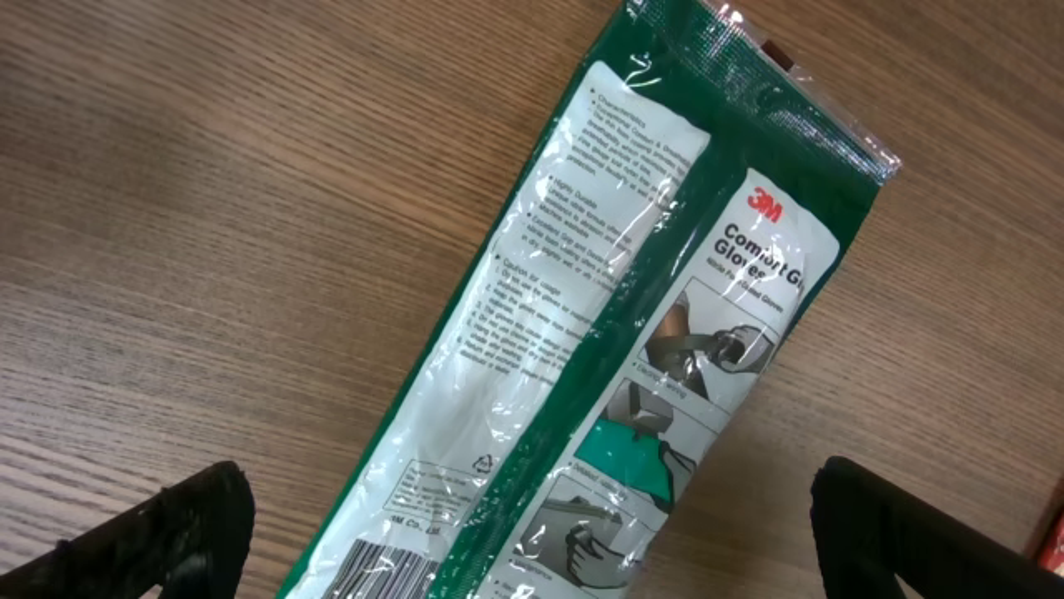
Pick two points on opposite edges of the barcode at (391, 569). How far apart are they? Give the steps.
Real span ≈ 3.6 cm
Opposite edges: (341, 569), (436, 569)
Span in pixels = 436 - 341 = 95 px
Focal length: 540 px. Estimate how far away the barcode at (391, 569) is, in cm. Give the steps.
Depth = focal length × real span / span in pixels = 540 × 3.6 / 95 = 20.5 cm
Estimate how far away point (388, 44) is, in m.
0.187
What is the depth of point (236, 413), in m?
0.199
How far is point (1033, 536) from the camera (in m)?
0.288
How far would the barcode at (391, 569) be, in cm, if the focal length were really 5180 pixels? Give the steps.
Depth = focal length × real span / span in pixels = 5180 × 3.6 / 95 = 196.3 cm
